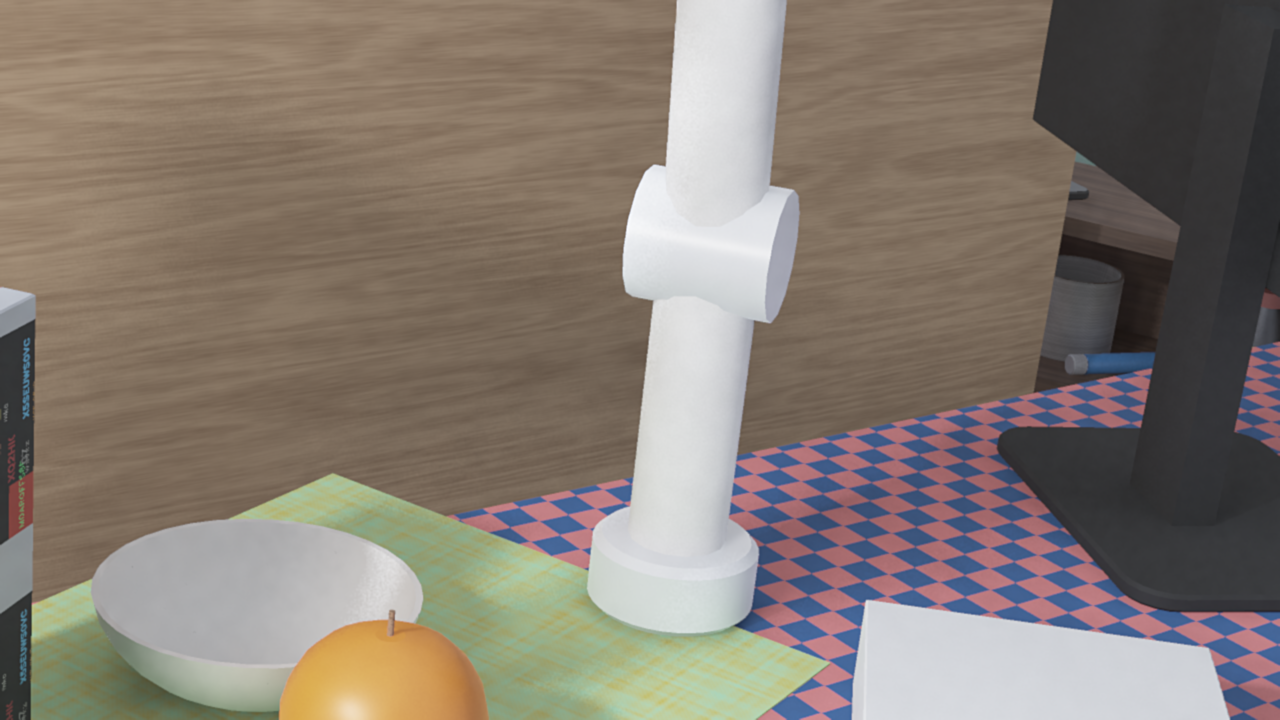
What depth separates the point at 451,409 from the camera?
61.18 inches

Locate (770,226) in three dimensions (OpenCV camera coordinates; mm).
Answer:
(57, -58, 978)

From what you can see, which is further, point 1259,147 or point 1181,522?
point 1181,522

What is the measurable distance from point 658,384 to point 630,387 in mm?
631

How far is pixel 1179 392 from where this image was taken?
1195mm

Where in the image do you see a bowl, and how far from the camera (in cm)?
(242, 603), 100.5 cm

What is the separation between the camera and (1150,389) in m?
1.228

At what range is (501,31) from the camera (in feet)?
4.826

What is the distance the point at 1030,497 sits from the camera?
124.3 centimetres

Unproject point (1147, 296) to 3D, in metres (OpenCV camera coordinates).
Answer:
(0.489, -0.061, 2.165)

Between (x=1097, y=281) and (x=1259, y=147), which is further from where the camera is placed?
(x=1097, y=281)

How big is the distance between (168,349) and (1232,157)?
0.654 metres

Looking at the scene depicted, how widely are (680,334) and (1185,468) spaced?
1.097 feet

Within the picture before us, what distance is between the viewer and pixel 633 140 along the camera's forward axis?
157.2 cm

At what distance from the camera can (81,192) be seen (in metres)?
1.325

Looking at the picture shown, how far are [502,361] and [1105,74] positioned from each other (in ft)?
1.529

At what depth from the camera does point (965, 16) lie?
68.24 inches

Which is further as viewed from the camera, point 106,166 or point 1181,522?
point 106,166
